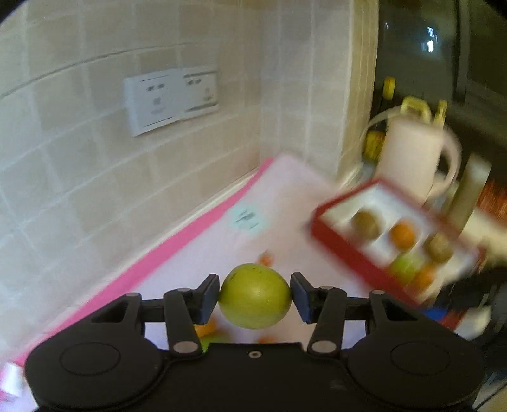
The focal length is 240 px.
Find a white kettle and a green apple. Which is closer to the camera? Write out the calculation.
White kettle: pixel (412, 158), depth ≈ 42.8 cm
Green apple: pixel (255, 296), depth ≈ 12.7 cm
Compare the depths: 12.7 < 42.8
Closer to the camera: green apple
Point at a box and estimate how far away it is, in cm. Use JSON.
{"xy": [348, 253], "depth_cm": 34.8}
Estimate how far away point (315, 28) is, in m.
0.320
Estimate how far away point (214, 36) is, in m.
0.305
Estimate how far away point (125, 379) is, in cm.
4.0
